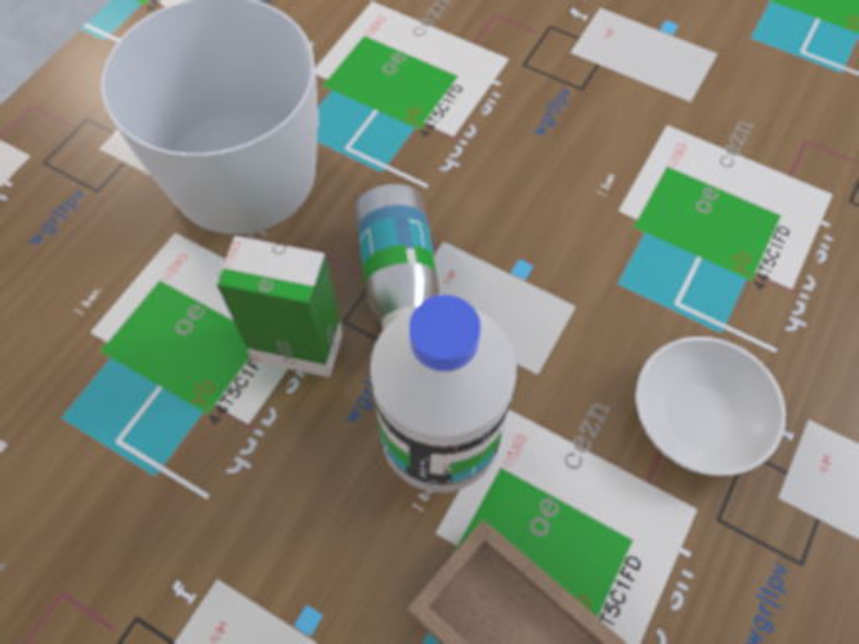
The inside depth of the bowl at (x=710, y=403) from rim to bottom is 20 mm.
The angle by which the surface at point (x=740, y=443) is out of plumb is 58 deg.
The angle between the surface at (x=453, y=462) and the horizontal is 90 deg.
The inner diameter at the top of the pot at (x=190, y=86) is 117 mm.
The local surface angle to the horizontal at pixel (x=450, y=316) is 0 deg.
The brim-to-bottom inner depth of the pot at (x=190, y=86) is 87 mm.
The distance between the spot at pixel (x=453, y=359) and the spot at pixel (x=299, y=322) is 114 mm.
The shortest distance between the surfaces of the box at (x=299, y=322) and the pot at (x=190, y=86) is 53 mm.
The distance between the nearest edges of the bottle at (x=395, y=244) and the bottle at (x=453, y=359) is 17 mm.
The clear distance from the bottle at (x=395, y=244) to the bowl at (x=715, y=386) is 116 mm.
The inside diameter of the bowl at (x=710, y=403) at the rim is 76 mm.
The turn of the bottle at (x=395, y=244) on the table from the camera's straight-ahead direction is 9 deg.
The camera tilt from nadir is 27 deg.
